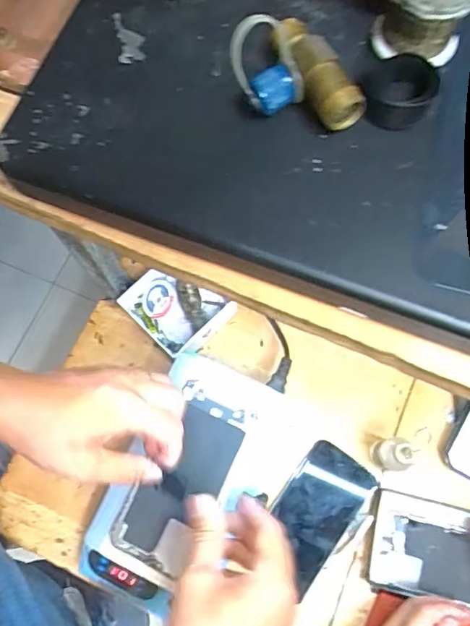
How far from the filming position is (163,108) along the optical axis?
20.9 centimetres

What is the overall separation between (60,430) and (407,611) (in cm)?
36.8

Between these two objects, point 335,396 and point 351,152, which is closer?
point 351,152

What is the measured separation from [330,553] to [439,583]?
115 millimetres

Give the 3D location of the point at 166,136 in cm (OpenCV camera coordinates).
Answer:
(-2.9, -7.4, 20.6)

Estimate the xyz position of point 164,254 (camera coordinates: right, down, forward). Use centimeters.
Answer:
(-3.1, -2.6, 21.4)

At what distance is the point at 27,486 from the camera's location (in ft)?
1.861

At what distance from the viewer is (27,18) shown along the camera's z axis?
245 mm

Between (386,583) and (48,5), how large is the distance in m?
0.574

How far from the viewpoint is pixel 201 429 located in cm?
44.7

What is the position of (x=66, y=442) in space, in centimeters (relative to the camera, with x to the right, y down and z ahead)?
(-11.5, 8.8, 33.6)

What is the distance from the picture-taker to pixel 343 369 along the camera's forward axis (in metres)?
0.588

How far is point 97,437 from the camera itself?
0.346 m

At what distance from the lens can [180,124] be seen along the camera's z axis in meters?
0.207

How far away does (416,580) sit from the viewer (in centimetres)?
51.0

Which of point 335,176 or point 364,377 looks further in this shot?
point 364,377

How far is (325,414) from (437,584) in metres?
0.203

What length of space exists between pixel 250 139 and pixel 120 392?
22.4cm

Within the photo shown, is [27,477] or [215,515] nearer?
[215,515]

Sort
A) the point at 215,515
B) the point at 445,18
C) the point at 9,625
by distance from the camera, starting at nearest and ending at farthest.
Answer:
1. the point at 445,18
2. the point at 215,515
3. the point at 9,625

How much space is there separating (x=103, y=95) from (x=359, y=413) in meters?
0.469

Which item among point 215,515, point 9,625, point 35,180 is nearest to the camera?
point 35,180

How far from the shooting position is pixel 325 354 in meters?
0.589
